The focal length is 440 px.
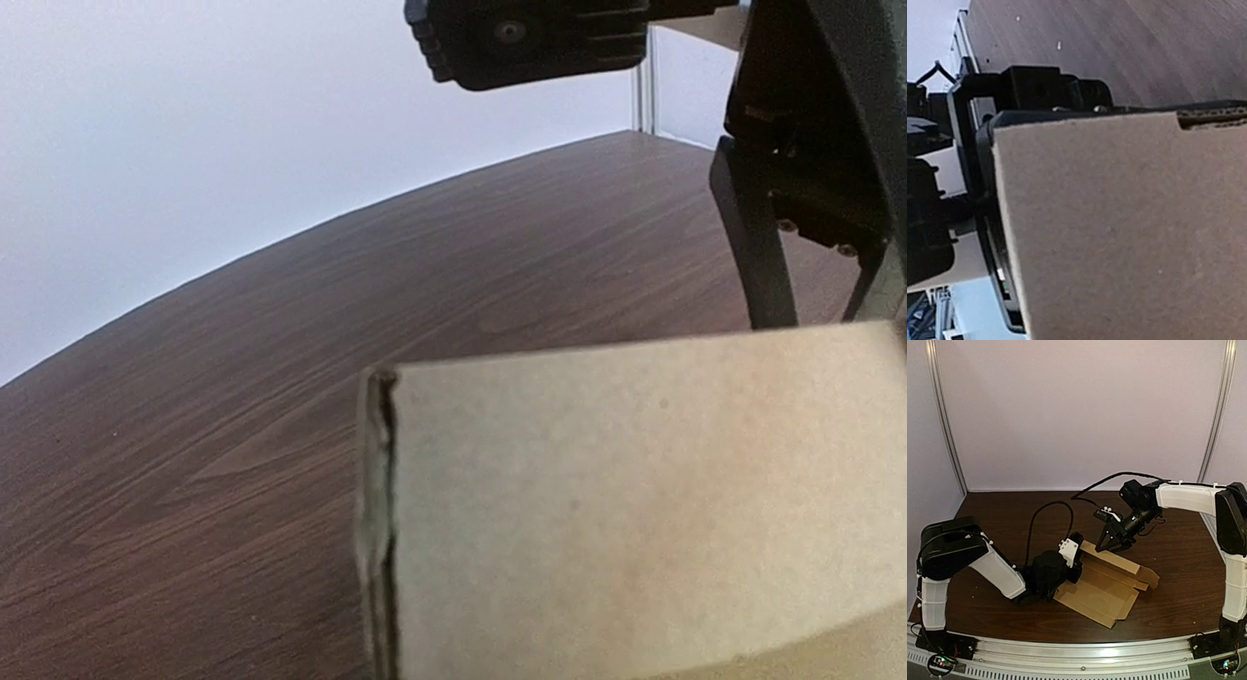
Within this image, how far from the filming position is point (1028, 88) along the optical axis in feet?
0.560

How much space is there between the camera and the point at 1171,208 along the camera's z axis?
3.52 inches

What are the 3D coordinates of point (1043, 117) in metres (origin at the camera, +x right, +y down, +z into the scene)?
(-0.011, -0.017, 0.145)

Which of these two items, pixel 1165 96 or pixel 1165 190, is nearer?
pixel 1165 190

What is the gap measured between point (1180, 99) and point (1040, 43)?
0.696ft

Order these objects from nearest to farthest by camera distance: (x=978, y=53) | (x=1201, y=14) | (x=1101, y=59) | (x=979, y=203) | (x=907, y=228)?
1. (x=907, y=228)
2. (x=979, y=203)
3. (x=1201, y=14)
4. (x=1101, y=59)
5. (x=978, y=53)

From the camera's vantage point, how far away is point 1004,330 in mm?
557

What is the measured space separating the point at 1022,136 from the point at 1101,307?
0.121 feet

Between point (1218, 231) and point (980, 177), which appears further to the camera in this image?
point (980, 177)

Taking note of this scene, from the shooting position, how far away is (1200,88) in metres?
0.223

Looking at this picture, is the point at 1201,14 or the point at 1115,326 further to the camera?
the point at 1201,14

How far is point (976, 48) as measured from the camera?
0.631m

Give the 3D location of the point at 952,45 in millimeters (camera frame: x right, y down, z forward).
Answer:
(-226, -220, 740)

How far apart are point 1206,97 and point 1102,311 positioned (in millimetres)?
164

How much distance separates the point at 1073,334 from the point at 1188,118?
5.2 centimetres

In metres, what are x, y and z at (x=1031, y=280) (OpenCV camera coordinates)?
(-0.009, 0.021, 0.082)

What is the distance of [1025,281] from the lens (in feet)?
0.268

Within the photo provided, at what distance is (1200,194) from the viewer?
0.091m

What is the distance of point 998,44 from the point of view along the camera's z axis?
53.3 cm

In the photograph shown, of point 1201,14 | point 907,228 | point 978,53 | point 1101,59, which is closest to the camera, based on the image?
point 907,228

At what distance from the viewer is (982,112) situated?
0.560ft

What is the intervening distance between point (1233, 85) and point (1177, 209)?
135 millimetres
